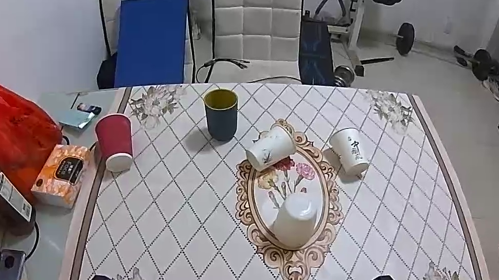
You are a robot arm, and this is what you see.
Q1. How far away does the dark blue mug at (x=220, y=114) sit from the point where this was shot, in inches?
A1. Maybe 26.1 inches.

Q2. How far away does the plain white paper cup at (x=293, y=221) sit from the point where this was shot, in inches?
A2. Maybe 20.8 inches.

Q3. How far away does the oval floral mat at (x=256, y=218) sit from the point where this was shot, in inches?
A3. Maybe 24.2 inches.

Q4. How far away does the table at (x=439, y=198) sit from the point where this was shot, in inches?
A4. Maybe 25.3 inches.

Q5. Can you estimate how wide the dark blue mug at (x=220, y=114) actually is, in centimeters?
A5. Somewhere near 7.2 centimeters.

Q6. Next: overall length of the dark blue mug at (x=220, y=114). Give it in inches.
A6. I'd guess 4.9 inches.

